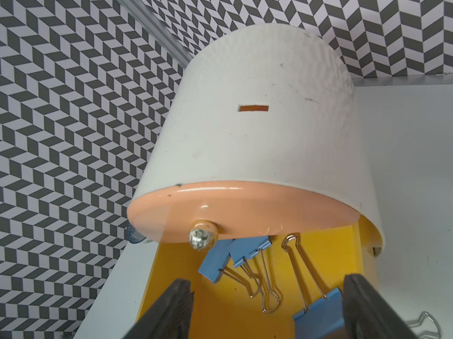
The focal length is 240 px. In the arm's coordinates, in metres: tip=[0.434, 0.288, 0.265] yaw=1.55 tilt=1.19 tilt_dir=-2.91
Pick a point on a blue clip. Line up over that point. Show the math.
Blue clip: pixel (317, 320)
Going straight down, the gripper lands at: (372, 323)
Gap right in the image ≈ -0.023 m
Gap up in the image ≈ -0.003 m
Image right, in the arm's axes = (cos(yaw), sin(yaw)) = (cos(1.55), sin(1.55)) = (0.021, 1.000)
Image up, in the arm's axes = (-sin(yaw), cos(yaw)) = (-1.000, 0.021)
Move = gap right · image right + gap up · image up = -0.023 · (0.021, 1.000) + (-0.003) · (-1.000, 0.021) = (0.003, -0.023) m
New position = tip + move = (0.434, 0.288) + (0.003, -0.023) = (0.437, 0.265) m
Distance to move = √(0.003² + (-0.023)²) = 0.023 m
Lined up before moving (within 0.02 m)? 0.023 ≥ 0.02, so no
